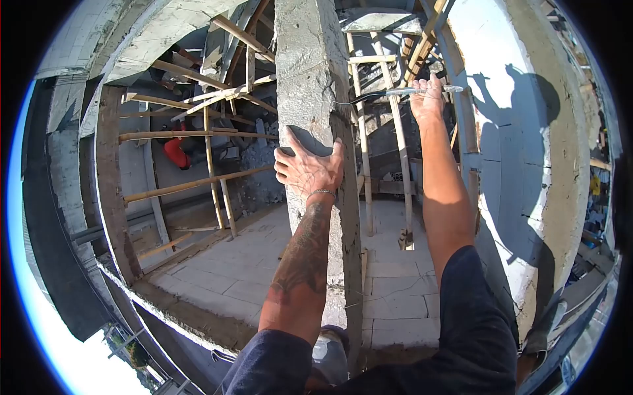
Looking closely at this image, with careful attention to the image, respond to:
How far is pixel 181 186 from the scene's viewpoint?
166.1 cm

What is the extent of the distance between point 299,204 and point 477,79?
43.94 inches

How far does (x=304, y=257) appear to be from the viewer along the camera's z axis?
10.50 inches

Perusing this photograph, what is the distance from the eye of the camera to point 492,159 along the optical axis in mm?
721

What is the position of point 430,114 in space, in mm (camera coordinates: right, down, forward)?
(214, -172, 319)

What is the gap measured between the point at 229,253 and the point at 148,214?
5.035 ft

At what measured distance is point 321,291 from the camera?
261 mm

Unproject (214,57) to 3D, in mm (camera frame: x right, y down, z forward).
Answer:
(-897, -1251, 1223)

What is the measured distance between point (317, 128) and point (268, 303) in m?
0.30

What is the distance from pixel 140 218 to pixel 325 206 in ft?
8.84

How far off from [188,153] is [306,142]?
2823 millimetres

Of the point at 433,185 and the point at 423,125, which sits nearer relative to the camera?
the point at 433,185

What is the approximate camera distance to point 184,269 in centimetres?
125.2

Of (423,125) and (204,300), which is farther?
(204,300)

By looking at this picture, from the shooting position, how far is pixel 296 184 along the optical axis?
14.60 inches

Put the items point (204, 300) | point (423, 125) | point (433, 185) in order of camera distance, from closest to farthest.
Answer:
point (433, 185), point (423, 125), point (204, 300)

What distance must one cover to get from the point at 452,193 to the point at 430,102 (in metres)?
0.19

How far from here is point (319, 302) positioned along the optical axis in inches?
9.85

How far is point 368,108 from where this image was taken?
2.62 meters

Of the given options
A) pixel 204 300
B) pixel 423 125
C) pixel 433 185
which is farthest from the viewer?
pixel 204 300

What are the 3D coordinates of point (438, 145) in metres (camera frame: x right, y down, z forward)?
(0.210, -0.102, 0.301)

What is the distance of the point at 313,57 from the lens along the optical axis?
329mm
